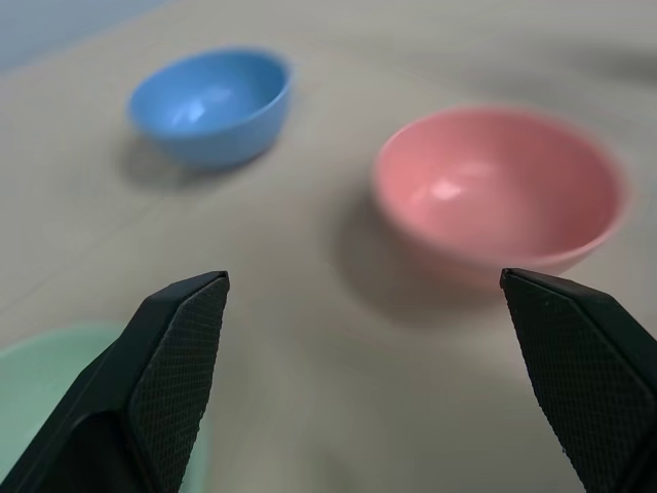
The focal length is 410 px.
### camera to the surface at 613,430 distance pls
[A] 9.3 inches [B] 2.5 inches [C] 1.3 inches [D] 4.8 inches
[B] 2.5 inches

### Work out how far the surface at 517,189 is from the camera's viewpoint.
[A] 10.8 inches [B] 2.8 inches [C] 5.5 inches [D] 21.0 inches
[A] 10.8 inches

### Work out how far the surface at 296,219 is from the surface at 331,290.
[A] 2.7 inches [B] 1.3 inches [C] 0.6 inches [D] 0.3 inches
[A] 2.7 inches

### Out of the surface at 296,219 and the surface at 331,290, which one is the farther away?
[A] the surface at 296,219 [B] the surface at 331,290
[A] the surface at 296,219

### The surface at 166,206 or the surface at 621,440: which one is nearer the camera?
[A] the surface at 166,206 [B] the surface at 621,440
[B] the surface at 621,440

